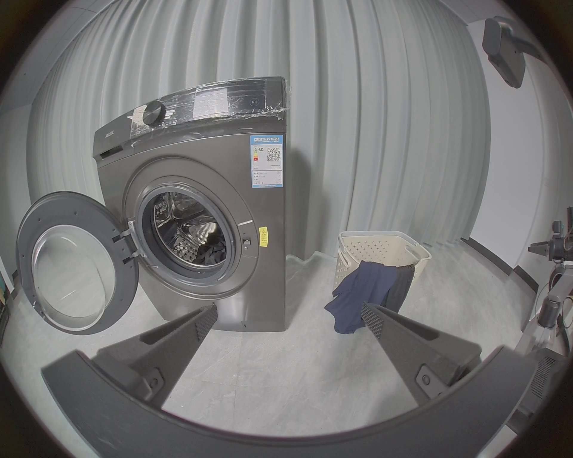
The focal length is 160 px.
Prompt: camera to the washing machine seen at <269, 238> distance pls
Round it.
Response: 38cm

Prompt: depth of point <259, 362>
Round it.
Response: 47cm

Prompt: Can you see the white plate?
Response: nope

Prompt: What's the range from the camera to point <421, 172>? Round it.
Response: 83cm

